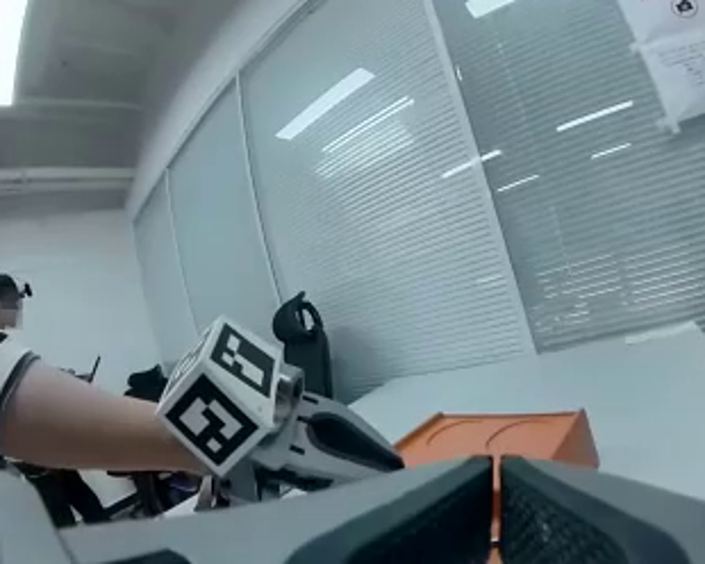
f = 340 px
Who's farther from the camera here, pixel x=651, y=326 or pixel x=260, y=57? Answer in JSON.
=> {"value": "pixel x=260, y=57"}
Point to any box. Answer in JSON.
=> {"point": [501, 435]}
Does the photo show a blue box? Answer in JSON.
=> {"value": false}
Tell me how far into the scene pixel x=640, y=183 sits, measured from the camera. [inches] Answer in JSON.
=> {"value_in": 24.3}
